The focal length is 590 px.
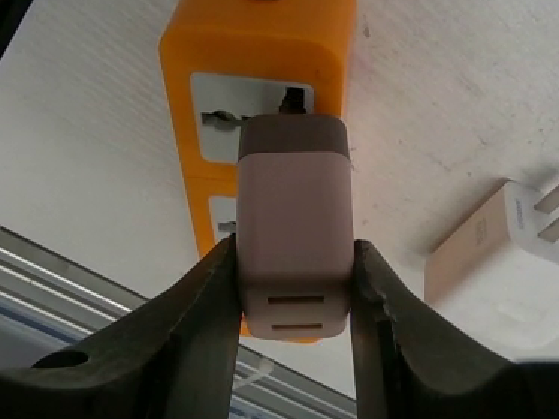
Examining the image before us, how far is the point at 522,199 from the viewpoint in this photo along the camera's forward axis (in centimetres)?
20.1

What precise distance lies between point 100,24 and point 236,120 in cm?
5.9

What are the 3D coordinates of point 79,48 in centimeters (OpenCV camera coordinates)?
(-6.6, -5.3, 19.6)

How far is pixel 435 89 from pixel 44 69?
0.438ft

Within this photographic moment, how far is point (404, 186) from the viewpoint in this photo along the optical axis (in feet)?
0.716

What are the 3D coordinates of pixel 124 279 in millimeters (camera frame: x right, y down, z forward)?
(-80, 36, 313)

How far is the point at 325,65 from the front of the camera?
5.75 inches

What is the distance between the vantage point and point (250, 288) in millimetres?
128

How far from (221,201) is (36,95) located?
82 millimetres

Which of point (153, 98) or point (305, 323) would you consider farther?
point (153, 98)

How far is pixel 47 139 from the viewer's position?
9.27 inches

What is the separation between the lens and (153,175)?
241mm

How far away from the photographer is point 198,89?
0.522 ft

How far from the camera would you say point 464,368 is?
0.234 feet

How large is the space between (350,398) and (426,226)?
0.614ft

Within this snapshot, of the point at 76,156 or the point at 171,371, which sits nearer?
the point at 171,371

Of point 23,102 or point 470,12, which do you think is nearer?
point 470,12
